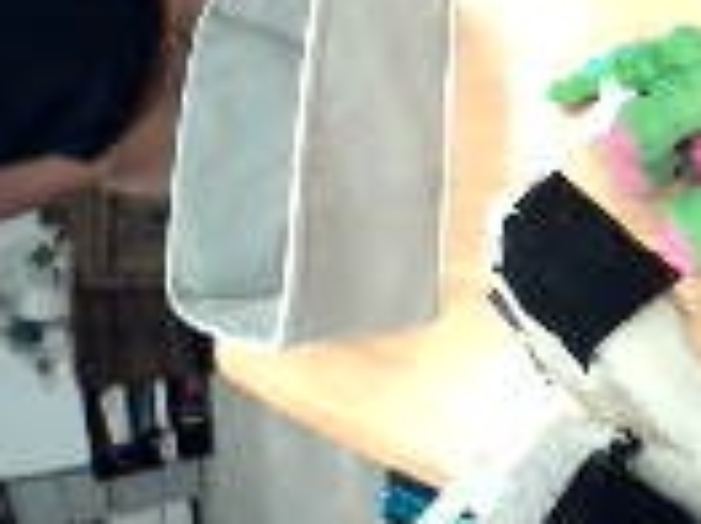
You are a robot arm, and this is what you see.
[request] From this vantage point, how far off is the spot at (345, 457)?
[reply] That's 1646 mm.
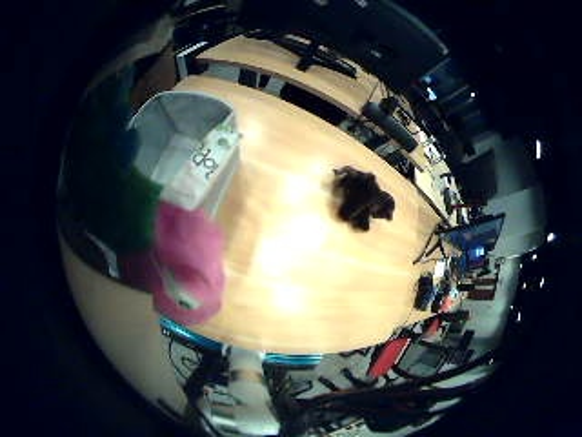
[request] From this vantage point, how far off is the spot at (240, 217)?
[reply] That's 310 mm.
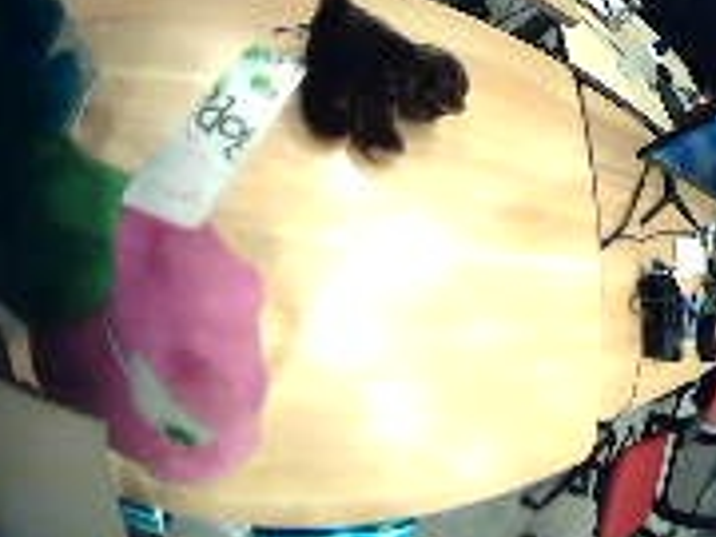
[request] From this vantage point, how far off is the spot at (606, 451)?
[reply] That's 1019 mm.
